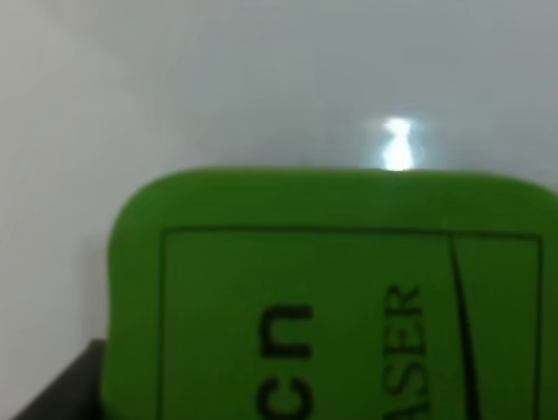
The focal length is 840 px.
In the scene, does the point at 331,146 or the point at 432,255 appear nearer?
the point at 432,255

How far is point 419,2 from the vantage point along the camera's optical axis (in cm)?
11.8

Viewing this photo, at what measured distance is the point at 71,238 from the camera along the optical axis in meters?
0.127

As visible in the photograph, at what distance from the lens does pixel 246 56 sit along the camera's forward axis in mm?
121

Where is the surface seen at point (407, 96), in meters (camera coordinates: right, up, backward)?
(0.018, 0.016, -0.120)

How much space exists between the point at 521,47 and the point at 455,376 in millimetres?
49

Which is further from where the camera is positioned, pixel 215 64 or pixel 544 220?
pixel 215 64

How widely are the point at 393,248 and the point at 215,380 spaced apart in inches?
0.97

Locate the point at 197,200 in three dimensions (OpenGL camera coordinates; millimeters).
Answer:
(-9, 1, -94)

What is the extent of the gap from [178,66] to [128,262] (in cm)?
3.8

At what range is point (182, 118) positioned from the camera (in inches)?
4.86

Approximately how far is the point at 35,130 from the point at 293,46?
4.0cm

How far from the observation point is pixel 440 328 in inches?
3.70

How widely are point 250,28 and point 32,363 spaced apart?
0.059m

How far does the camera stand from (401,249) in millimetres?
93

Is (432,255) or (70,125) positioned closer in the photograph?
(432,255)

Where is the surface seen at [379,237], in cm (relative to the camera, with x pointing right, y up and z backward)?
(1.1, -0.3, -9.3)

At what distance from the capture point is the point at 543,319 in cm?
9.4

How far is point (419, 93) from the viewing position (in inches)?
4.71

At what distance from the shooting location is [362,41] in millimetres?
120

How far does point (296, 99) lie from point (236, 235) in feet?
0.112
